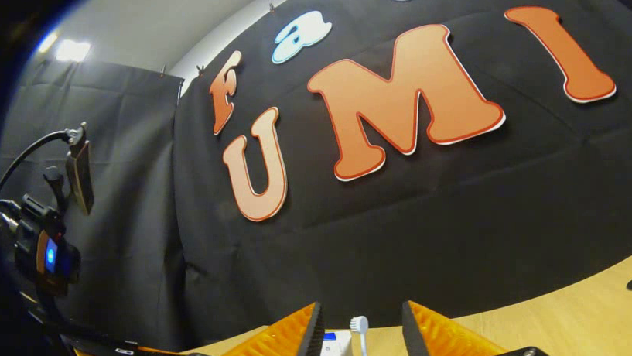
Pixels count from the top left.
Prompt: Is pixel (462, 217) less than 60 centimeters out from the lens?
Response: Yes

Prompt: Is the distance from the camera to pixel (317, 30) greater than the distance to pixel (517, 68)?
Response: Yes

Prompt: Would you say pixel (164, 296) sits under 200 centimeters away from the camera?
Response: Yes

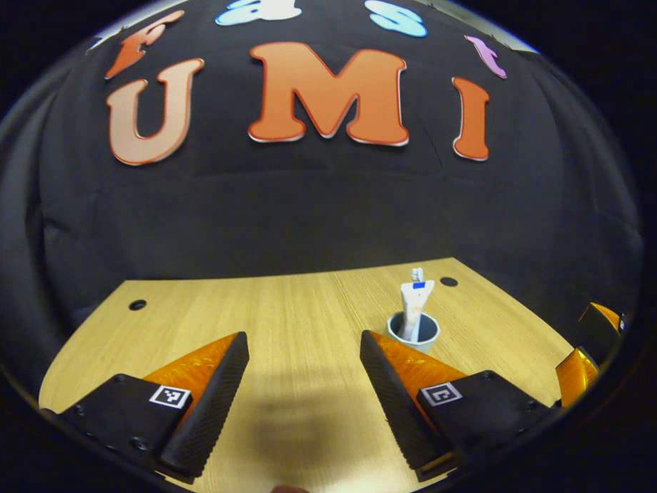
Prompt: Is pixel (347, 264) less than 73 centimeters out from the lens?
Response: Yes

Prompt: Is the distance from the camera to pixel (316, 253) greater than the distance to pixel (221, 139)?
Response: Yes

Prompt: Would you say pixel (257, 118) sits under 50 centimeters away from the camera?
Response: Yes

